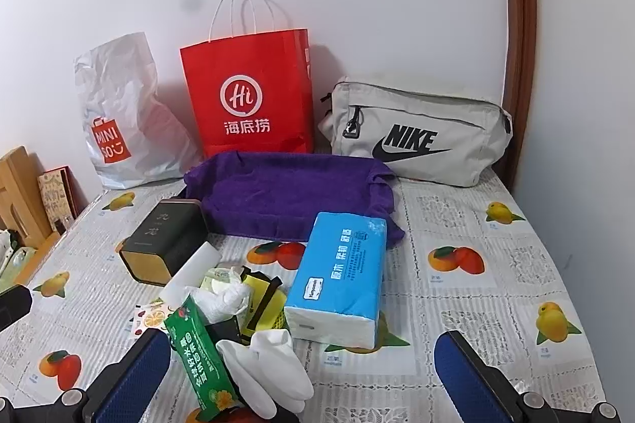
Q1. The white plastic bag at [137, 143] would fall on which page of a book spread, left or right, if the image is printed mirrored?
A1. right

Q2. Which would use up less space in a suitcase: the blue tissue pack at [334, 298] or the white plastic bag at [137, 143]?
A2. the blue tissue pack

Q3. If your backpack had only a little room left, which would be easier to squeeze in: the white plastic bag at [137, 143] or the blue tissue pack at [334, 298]?
A3. the blue tissue pack

